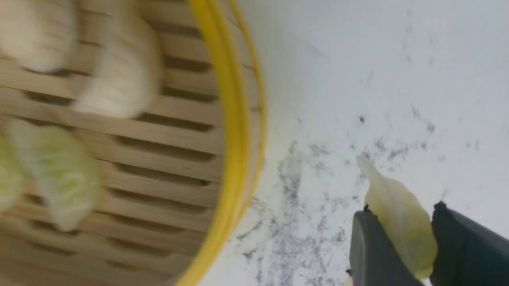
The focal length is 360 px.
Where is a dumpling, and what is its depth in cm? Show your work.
Position in the image: (121, 91)
Edge pixels: (109, 116), (147, 23)
Size in pixels = √((147 - 109)² + (116 - 23)²) = 100 px
True size ≈ 4.6 cm
Depth = focal length · true size / size in pixels = 360 · 4.6 / 100 = 16.6 cm
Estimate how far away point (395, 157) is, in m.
0.190
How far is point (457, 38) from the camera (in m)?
0.172
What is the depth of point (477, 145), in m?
0.181
